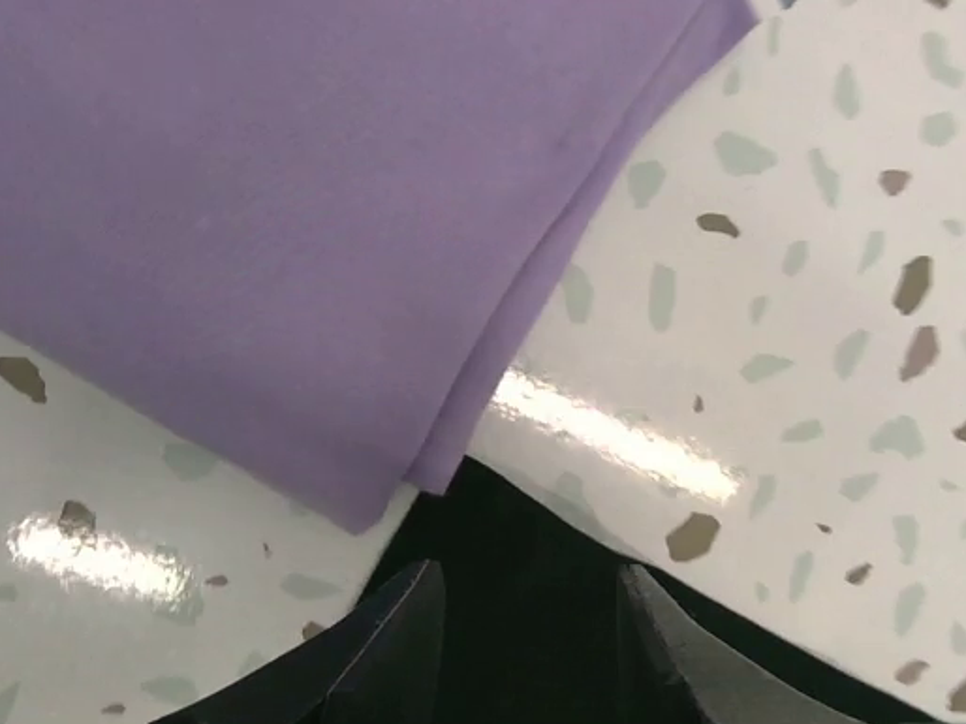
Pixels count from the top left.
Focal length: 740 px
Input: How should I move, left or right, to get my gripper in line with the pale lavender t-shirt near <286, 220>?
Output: The pale lavender t-shirt near <286, 220>? left.
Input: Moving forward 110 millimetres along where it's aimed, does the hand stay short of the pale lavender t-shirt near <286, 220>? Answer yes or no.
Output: no
